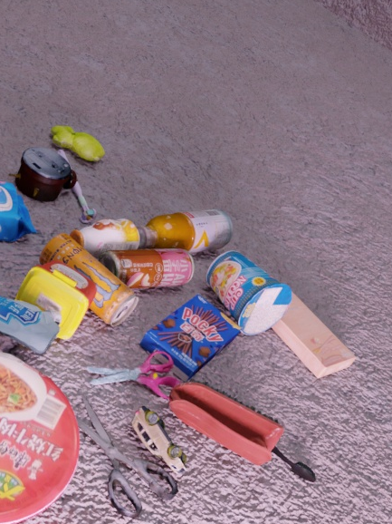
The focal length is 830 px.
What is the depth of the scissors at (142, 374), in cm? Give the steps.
Edge pixels: (87, 366), (179, 384)
True span parallel to the image plane ~ 12.2 cm
Apparent span = sqrt((179 - 87)**2 + (384 - 366)**2) = 94 px
Distance from the camera = focal length * true span / apparent span = 830 * 12.2 / 94 = 107.7 cm
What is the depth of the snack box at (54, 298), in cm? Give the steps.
Edge pixels: (22, 281), (85, 314)
True span parallel to the image plane ~ 9.4 cm
Apparent span = sqrt((85 - 22)**2 + (314 - 281)**2) = 71 px
Distance from the camera = focal length * true span / apparent span = 830 * 9.4 / 71 = 109.9 cm
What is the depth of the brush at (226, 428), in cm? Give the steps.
Edge pixels: (171, 391), (275, 446)
True span parallel to the image plane ~ 14.9 cm
Apparent span = sqrt((275 - 171)**2 + (446 - 391)**2) = 118 px
Distance from the camera = focal length * true span / apparent span = 830 * 14.9 / 118 = 104.8 cm
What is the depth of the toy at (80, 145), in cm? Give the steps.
Edge pixels: (50, 129), (104, 155)
True span parallel to the image plane ~ 10.5 cm
Apparent span = sqrt((104 - 50)**2 + (155 - 129)**2) = 60 px
Distance from the camera = focal length * true span / apparent span = 830 * 10.5 / 60 = 145.2 cm
